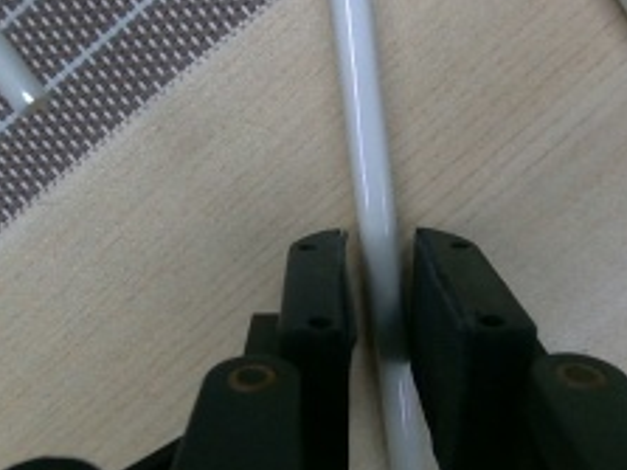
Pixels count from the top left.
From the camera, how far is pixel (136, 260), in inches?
about 4.4 in

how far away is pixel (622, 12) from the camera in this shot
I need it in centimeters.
about 10.3 cm

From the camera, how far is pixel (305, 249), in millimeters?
about 102 mm

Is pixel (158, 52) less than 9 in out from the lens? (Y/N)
Y

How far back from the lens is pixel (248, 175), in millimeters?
about 109 mm

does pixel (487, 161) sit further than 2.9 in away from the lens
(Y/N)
Y

